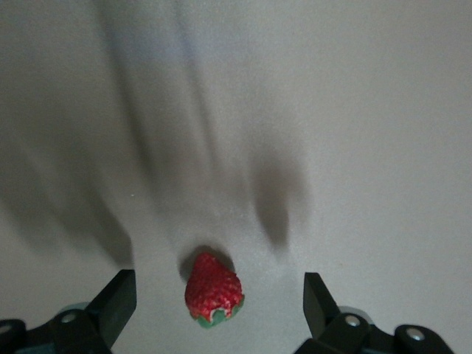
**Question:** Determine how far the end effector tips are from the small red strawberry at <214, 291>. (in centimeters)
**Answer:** 2.5 cm

